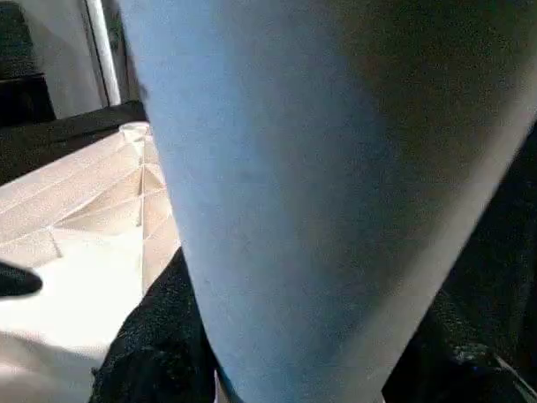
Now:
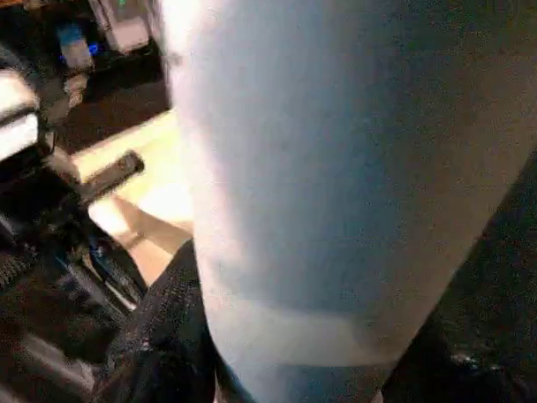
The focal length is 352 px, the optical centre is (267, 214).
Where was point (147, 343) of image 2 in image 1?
on the gripper
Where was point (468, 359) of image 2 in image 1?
on the gripper
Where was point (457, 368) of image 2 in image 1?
on the gripper
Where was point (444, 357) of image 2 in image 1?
on the gripper
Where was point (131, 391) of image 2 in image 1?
on the gripper
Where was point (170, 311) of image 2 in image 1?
on the gripper
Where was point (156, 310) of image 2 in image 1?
on the gripper
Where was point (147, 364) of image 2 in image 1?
on the gripper
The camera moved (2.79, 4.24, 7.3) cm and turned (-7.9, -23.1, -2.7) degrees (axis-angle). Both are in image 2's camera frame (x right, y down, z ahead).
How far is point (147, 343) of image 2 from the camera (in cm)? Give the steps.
Same point in image 1: it moves with the camera, so can't triangulate
Depth by eye ~ 6.7 cm
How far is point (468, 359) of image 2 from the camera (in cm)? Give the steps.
Same point in image 1: it moves with the camera, so can't triangulate
Depth by eye ~ 6.8 cm
